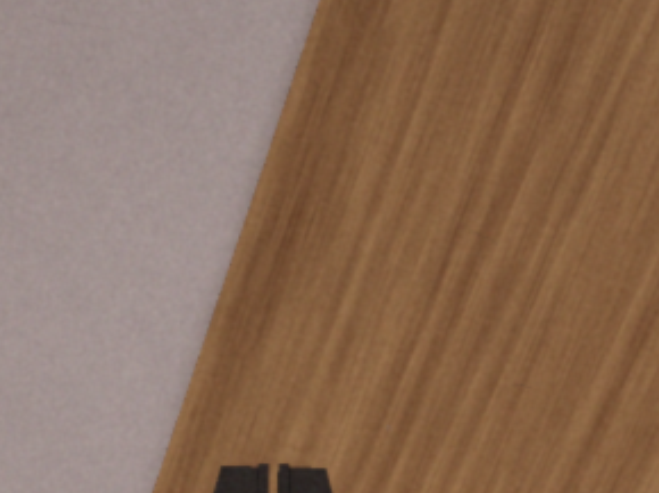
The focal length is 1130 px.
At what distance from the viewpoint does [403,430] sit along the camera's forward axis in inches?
10.15

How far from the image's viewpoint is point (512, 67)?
0.776ft

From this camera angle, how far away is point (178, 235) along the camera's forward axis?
239 mm

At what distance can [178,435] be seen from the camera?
9.89 inches

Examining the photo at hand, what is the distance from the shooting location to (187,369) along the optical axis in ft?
0.813

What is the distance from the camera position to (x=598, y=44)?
23.8 centimetres
